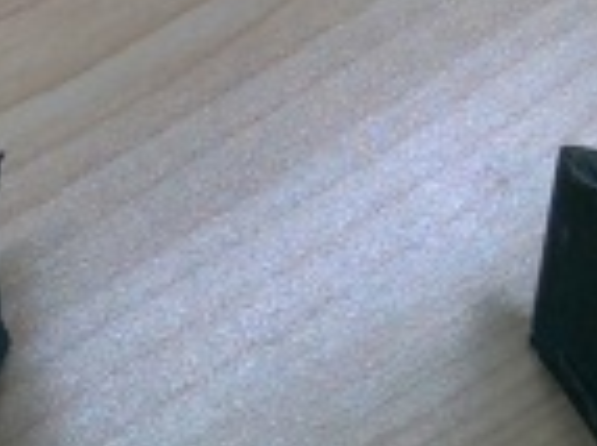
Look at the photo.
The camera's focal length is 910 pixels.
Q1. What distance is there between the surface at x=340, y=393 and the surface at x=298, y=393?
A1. 5 mm

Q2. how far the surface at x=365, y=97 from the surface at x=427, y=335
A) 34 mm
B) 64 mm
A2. A

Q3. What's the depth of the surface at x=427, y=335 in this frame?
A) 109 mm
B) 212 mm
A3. A

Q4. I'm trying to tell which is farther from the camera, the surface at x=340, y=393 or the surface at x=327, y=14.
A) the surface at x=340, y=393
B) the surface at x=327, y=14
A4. B

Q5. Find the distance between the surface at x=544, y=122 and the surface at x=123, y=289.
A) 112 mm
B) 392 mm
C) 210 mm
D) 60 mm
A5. D

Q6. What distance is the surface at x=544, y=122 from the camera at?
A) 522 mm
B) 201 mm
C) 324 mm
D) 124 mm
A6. D

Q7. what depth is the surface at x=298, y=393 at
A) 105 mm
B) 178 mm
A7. A

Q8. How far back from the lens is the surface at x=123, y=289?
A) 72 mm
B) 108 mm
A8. B

